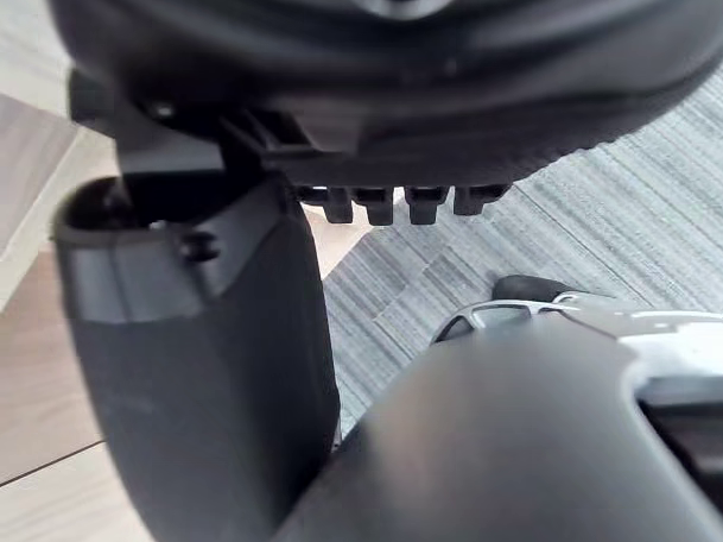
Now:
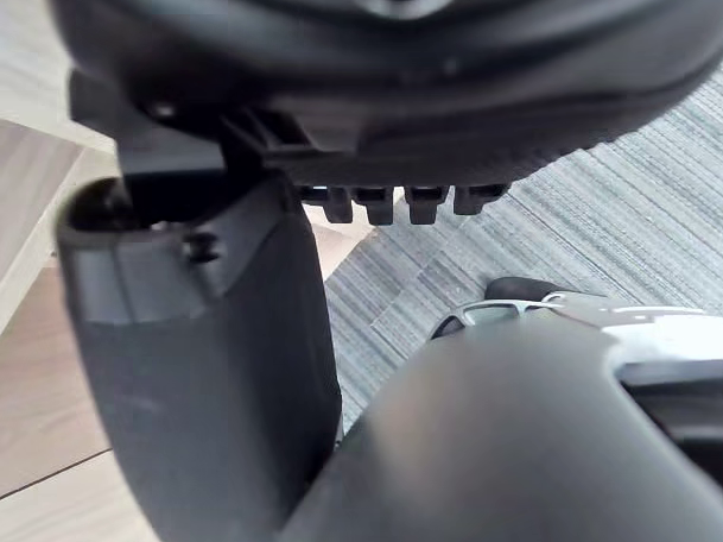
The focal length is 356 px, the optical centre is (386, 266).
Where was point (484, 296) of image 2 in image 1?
[492, 294]
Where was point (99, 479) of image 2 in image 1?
[93, 470]
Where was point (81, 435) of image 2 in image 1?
[76, 424]
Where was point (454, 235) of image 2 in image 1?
[462, 231]
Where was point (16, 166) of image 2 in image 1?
[11, 145]
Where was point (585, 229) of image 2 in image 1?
[598, 229]
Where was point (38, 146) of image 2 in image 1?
[35, 124]
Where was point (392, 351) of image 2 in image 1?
[395, 347]
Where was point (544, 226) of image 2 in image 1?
[555, 224]
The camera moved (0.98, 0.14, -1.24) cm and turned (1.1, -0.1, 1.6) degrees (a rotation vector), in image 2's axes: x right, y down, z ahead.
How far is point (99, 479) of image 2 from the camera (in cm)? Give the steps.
Same point in image 1: (93, 470)
Lens distortion: small
With the camera's turn undone = (93, 470) rotated by (-1.1, 0.1, -1.6) degrees = (97, 487)
Shift in y = 487 − 479 = 8 px, too small to triangulate
Estimated depth ≈ 43.8 cm
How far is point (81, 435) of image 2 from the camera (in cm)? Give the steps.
Same point in image 1: (76, 424)
Lens distortion: small
With the camera's turn undone = (76, 424) rotated by (-1.1, 0.1, -1.6) degrees = (79, 441)
Shift in y = 441 − 435 = 6 px, too small to triangulate
Estimated depth ≈ 45.7 cm
